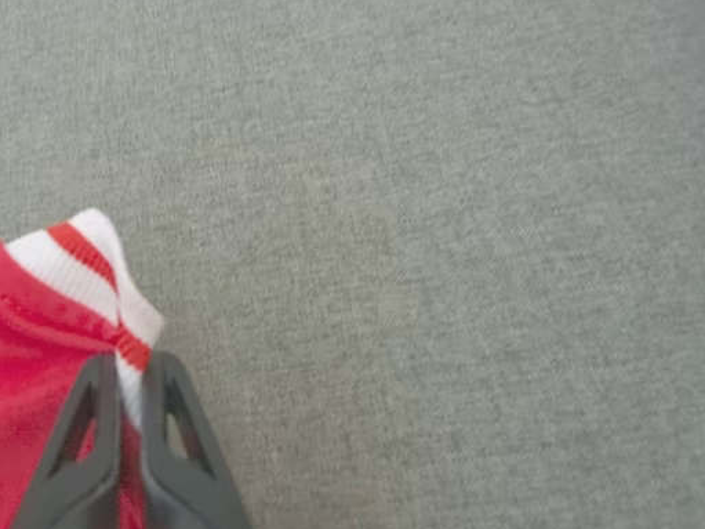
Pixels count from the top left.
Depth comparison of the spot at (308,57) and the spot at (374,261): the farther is the spot at (308,57).
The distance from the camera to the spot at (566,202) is 182 millimeters.
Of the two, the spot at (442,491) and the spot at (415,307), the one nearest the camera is the spot at (442,491).
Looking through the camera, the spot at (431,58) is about 209 millimeters away.
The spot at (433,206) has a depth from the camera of 179 millimeters.
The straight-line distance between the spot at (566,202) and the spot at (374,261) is 48 millimeters.
